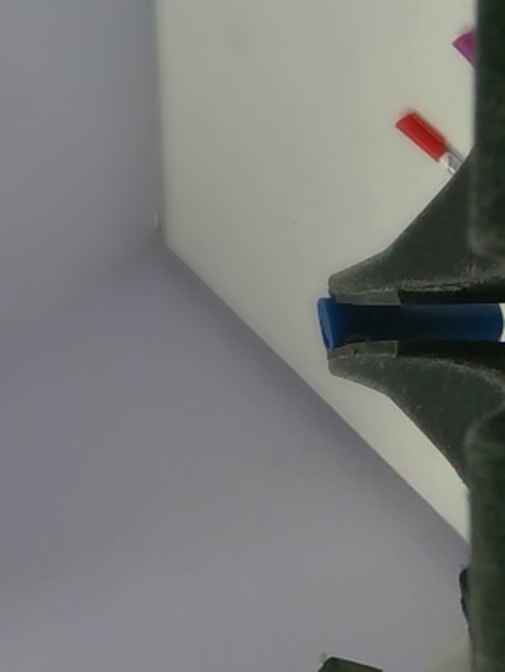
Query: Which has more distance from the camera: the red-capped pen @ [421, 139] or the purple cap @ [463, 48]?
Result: the red-capped pen
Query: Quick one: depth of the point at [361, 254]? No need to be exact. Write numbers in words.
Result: six hundred eleven millimetres
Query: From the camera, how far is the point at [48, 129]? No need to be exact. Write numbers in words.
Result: seven hundred twelve millimetres
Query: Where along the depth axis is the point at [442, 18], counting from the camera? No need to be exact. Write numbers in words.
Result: four hundred sixteen millimetres
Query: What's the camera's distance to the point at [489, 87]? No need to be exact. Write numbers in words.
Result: thirty-four millimetres
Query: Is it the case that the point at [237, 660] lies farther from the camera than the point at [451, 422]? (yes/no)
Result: yes
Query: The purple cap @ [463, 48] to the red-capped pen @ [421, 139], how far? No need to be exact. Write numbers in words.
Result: seventy-six millimetres
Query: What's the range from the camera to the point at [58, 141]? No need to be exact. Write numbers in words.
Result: seven hundred thirty-two millimetres
